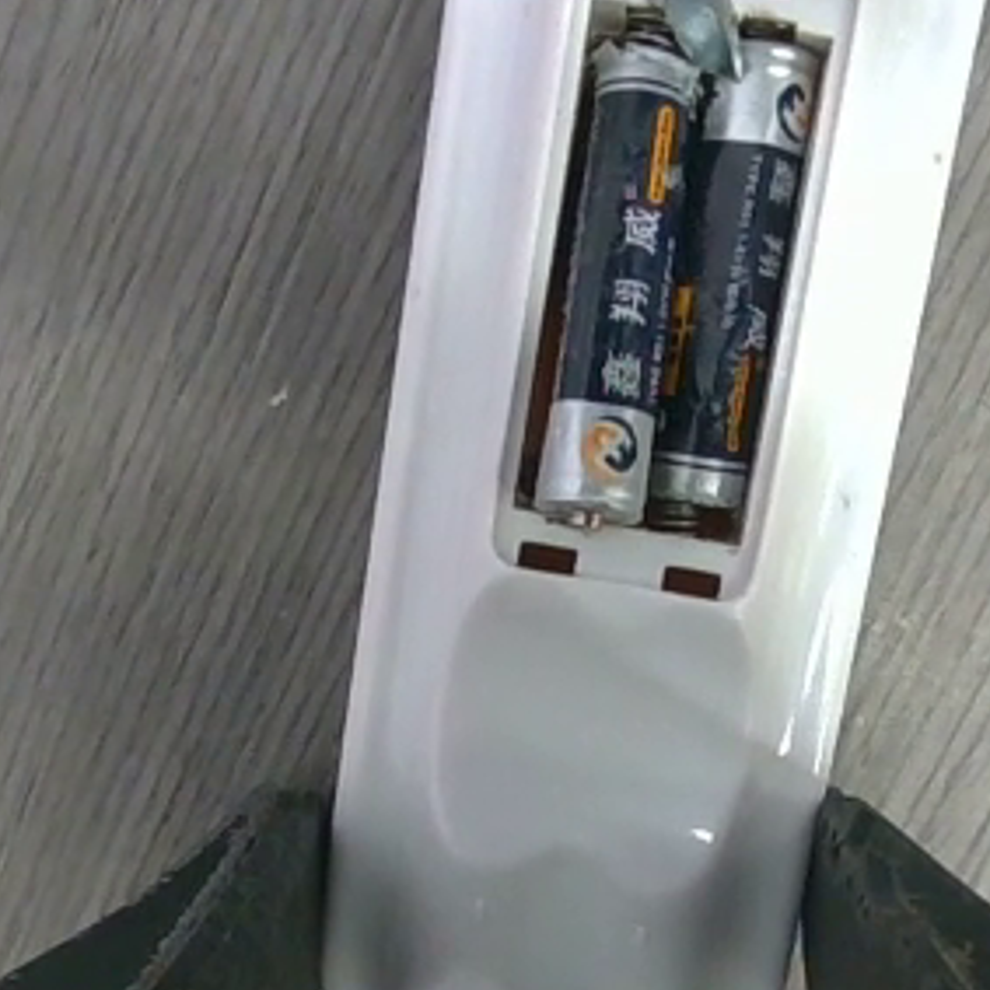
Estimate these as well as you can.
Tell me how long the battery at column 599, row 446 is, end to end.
45 mm
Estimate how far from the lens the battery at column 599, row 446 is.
124 mm
